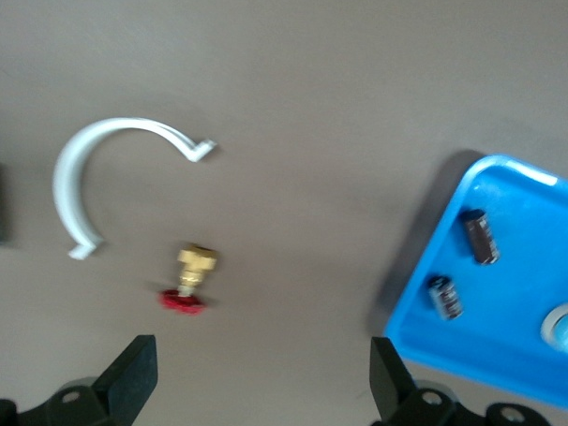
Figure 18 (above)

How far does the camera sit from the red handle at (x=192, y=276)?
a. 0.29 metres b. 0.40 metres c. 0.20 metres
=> b. 0.40 metres
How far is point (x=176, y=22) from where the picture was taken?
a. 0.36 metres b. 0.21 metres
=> a. 0.36 metres
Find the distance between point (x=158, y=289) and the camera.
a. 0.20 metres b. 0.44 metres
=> b. 0.44 metres
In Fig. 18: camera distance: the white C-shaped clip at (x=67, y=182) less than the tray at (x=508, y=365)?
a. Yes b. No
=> a. Yes
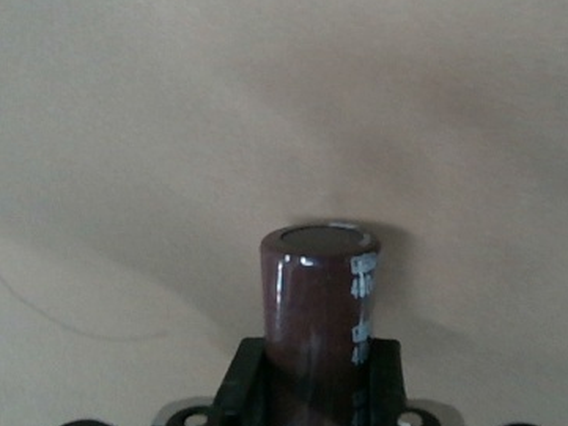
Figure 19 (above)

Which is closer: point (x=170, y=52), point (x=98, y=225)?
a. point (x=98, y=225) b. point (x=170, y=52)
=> b. point (x=170, y=52)
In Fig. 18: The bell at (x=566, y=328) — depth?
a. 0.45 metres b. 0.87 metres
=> a. 0.45 metres
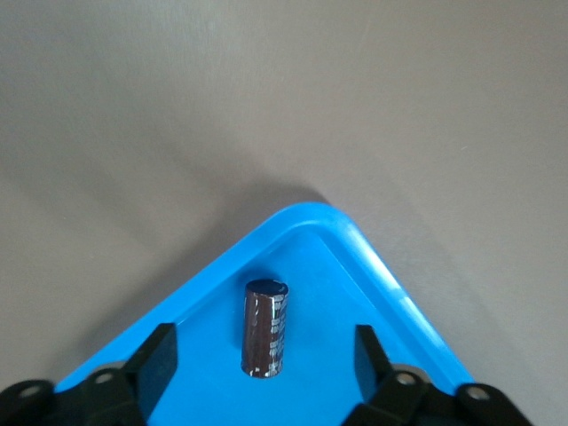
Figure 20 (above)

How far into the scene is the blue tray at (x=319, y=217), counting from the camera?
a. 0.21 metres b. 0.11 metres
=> a. 0.21 metres
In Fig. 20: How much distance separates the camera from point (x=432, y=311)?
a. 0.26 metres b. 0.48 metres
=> a. 0.26 metres
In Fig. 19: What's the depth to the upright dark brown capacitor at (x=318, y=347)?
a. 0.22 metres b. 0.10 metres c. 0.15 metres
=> c. 0.15 metres
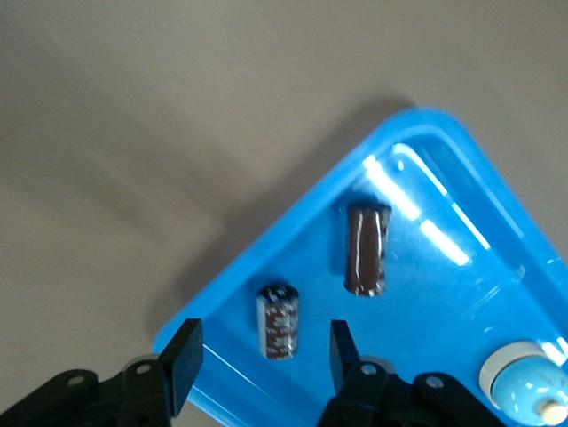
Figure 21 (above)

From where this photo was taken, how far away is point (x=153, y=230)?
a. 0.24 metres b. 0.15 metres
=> a. 0.24 metres
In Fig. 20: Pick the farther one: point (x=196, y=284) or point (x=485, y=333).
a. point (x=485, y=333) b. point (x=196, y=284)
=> a. point (x=485, y=333)
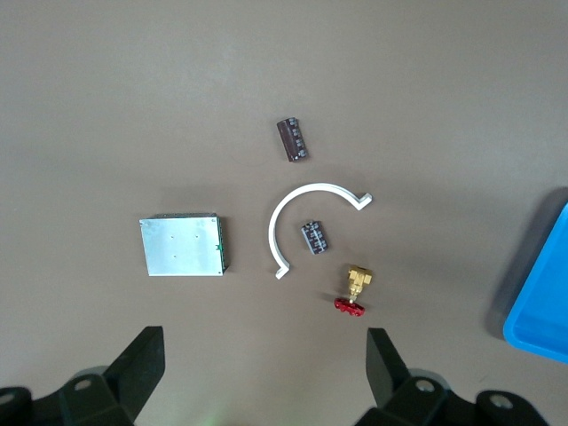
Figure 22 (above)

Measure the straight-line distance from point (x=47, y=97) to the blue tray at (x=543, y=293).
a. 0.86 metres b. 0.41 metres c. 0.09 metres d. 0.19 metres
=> a. 0.86 metres
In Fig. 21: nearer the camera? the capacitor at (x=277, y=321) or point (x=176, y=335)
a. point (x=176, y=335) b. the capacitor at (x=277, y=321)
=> a. point (x=176, y=335)
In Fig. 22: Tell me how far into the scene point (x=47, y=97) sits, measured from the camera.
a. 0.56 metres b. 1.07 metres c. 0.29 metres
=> a. 0.56 metres
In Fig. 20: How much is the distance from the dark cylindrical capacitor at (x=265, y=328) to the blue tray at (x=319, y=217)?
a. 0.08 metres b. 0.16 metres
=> a. 0.08 metres
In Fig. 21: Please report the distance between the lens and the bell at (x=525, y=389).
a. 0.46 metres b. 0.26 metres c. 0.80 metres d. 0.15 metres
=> b. 0.26 metres
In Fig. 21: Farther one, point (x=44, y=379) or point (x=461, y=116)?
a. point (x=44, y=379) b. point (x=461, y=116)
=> a. point (x=44, y=379)
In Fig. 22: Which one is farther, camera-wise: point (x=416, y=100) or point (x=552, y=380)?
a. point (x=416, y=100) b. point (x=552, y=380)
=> b. point (x=552, y=380)
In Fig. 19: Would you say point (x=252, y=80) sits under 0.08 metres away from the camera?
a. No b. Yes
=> a. No
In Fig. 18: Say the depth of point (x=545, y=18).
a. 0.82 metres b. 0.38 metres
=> b. 0.38 metres
